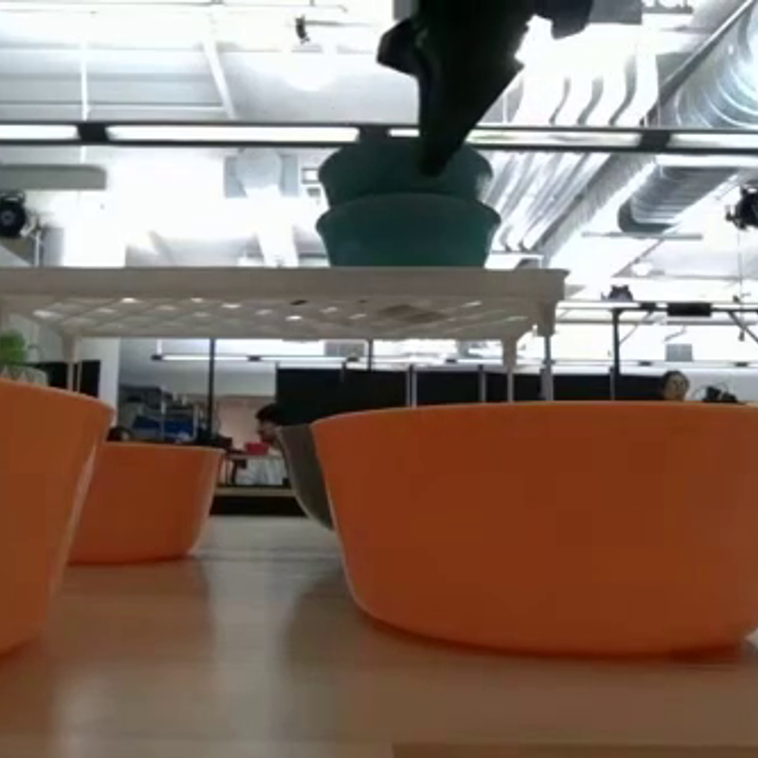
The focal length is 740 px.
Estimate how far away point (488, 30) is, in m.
0.412
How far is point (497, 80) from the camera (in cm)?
43.4
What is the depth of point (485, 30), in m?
0.413
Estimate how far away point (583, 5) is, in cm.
36.3
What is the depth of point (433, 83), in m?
0.442
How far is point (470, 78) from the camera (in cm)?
43.8
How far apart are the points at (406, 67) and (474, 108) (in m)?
0.111
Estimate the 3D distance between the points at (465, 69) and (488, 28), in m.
0.029
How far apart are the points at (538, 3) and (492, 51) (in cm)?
5.8
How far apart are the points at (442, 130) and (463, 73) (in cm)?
3.3
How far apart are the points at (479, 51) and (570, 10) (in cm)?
6.4
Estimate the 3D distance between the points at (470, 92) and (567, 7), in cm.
8.5
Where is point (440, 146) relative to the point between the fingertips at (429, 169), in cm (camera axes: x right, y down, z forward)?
0.6, -1.1, -1.0
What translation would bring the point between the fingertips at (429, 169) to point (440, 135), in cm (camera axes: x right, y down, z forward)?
0.5, -1.6, -1.3
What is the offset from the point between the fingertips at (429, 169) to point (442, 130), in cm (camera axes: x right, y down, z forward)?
0.6, -1.9, -1.4
